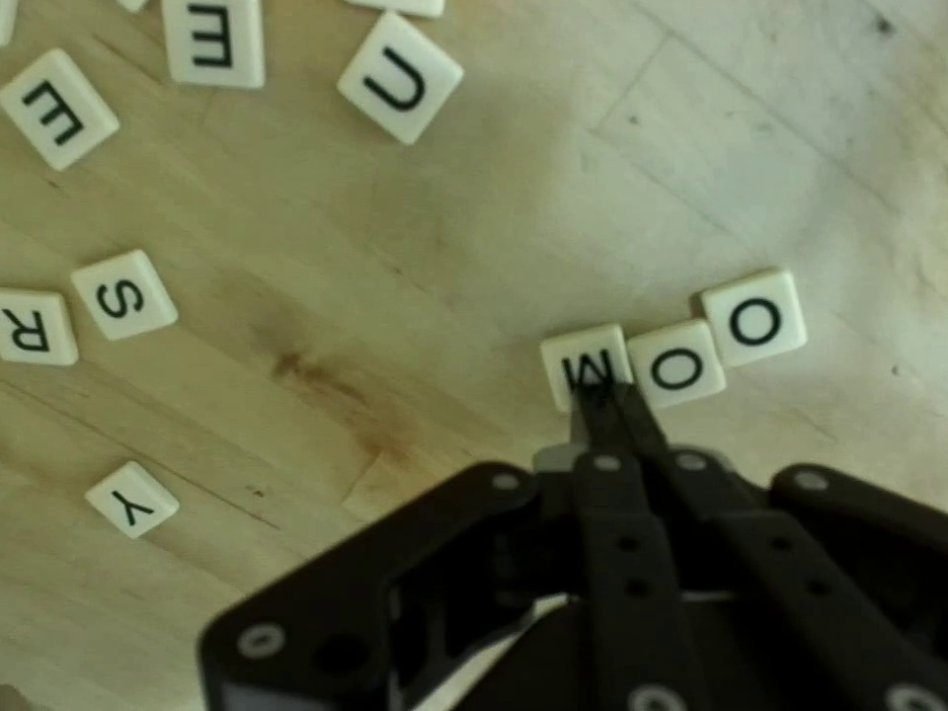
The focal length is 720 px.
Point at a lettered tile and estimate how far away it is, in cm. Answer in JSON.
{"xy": [402, 77], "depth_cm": 14.2}
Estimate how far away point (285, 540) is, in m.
0.206
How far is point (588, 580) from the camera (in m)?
0.090
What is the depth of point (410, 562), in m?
0.099
